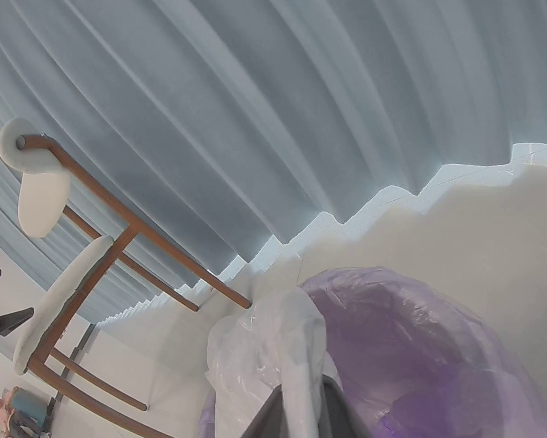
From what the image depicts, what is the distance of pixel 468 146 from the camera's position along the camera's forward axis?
424 mm

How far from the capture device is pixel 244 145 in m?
0.61

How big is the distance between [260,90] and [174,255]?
42.3 centimetres

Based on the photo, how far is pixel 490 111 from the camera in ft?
1.08

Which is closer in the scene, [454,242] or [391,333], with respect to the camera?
[391,333]

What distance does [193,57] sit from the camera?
0.52 metres

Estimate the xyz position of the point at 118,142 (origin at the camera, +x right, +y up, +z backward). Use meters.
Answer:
(-0.513, 0.266, -0.720)

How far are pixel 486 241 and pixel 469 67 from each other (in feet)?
1.08

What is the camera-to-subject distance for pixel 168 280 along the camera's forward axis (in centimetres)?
108.9

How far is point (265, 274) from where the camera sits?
0.72 m

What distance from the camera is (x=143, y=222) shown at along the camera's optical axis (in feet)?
1.76

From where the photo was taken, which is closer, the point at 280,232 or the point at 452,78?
the point at 452,78

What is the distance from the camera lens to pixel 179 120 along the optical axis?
552mm

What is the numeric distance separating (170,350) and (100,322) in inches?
76.43

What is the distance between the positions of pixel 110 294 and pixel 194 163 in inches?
58.83

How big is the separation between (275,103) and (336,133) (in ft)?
0.52

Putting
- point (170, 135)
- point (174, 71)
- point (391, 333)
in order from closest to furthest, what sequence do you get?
point (391, 333) → point (174, 71) → point (170, 135)

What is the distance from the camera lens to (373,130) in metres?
0.49

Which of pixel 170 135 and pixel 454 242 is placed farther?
pixel 170 135

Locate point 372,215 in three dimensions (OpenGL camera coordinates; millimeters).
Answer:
(258, 15, -587)

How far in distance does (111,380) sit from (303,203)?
55.95 inches

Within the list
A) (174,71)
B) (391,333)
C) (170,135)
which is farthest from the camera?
(170,135)

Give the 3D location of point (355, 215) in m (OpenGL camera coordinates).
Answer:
(0.226, 0.013, -0.633)
